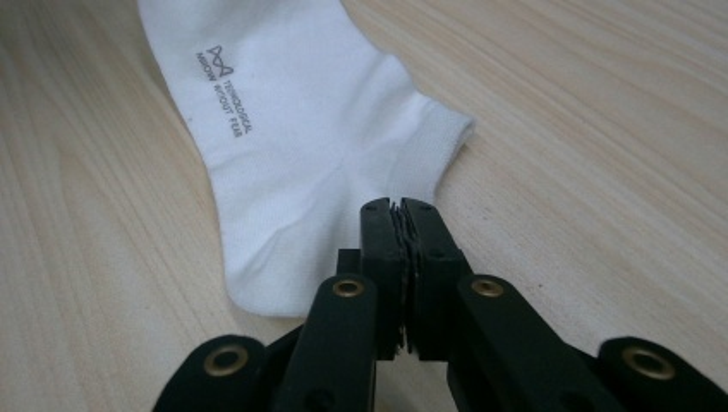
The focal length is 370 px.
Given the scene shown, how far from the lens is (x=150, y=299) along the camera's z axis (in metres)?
0.115

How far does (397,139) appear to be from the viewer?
0.117 m

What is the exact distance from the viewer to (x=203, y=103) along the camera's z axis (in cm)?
13.6

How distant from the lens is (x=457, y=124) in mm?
117

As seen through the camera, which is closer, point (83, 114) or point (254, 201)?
point (254, 201)

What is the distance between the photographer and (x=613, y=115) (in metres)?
0.135

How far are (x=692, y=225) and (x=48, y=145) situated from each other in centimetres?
22.9

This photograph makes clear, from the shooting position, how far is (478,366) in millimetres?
62

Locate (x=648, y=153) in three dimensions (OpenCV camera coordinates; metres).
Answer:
(0.098, -0.018, 0.128)

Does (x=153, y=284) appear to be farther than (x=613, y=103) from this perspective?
No

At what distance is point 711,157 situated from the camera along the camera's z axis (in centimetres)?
12.6

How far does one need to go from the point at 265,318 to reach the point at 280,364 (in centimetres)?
3.4

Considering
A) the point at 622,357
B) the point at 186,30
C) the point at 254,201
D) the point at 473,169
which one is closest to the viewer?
the point at 622,357

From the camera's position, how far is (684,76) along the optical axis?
0.464 ft

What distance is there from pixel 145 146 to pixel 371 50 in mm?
94

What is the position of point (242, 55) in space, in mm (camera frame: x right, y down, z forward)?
(-48, -60, 148)

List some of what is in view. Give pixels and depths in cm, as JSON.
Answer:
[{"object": "sock", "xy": [292, 146], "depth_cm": 12.0}]

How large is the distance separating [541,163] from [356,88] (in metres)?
0.069
